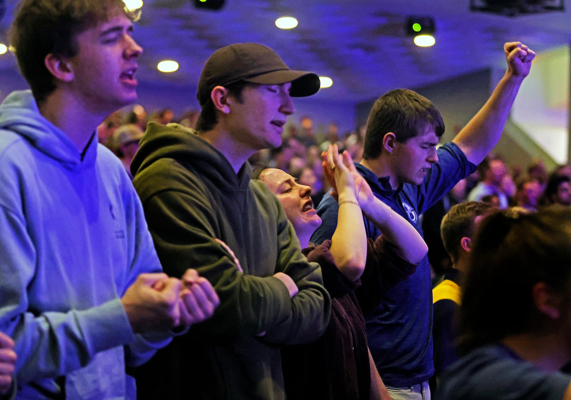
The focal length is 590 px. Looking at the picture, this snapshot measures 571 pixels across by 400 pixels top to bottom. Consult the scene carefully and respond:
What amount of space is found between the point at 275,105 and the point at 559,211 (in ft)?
2.57

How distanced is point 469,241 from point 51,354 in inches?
72.1

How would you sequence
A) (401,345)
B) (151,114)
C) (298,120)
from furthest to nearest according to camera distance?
(298,120) > (151,114) > (401,345)

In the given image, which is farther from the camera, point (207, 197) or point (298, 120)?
point (298, 120)

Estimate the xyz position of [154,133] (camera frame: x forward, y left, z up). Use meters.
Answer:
(1.60, 0.36, 0.18)

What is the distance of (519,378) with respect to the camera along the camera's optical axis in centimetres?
110

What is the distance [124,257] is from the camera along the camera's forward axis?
1.32 meters

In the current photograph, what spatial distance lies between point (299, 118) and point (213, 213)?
12.7 m

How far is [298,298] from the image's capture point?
150cm

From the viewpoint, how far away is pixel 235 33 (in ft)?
29.8

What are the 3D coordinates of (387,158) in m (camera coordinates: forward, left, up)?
(2.33, -0.41, 0.16)

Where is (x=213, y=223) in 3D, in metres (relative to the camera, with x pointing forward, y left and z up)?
(1.49, 0.18, -0.06)

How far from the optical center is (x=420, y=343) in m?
2.13

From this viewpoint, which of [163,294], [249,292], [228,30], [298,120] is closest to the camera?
[163,294]

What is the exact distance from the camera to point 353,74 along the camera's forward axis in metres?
11.7

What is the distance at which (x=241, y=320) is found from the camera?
4.43ft

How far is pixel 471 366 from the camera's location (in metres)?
1.15

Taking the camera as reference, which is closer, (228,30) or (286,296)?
(286,296)

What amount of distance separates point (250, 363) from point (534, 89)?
39.4 ft

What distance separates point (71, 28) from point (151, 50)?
912 centimetres

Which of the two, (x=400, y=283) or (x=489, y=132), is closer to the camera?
(x=400, y=283)

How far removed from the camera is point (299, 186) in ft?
6.72

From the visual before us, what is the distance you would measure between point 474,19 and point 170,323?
8.29 m
